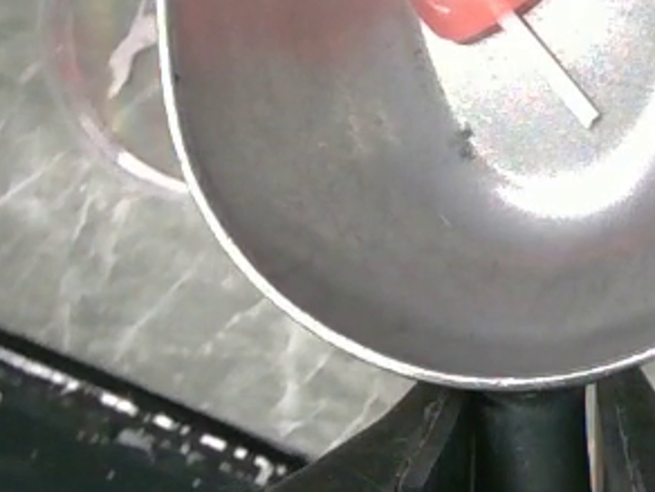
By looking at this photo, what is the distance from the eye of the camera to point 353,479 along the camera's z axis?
93 mm

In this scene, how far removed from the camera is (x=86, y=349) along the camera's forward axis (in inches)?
16.17

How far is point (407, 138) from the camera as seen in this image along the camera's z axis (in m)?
0.142

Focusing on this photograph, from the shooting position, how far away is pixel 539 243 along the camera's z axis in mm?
136

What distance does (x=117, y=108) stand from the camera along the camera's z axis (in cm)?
38.5

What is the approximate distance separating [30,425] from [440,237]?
32.2 centimetres

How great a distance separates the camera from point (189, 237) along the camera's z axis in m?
0.388

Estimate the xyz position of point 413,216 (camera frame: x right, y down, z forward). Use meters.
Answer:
(0.012, -0.004, 0.137)

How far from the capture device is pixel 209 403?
40.0 centimetres

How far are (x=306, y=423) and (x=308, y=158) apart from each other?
269mm

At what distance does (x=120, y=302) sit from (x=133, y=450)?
6.0 centimetres

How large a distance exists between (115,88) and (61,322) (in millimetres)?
94

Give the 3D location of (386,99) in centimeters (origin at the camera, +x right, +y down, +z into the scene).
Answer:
(0.9, -2.1, 14.1)

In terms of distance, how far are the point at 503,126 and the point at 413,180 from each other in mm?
16

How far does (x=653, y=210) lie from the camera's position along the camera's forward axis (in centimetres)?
13.0

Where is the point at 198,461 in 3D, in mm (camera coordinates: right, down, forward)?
(-47, 84, 406)

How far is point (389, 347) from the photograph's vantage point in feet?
0.385

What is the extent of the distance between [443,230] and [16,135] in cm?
29.4
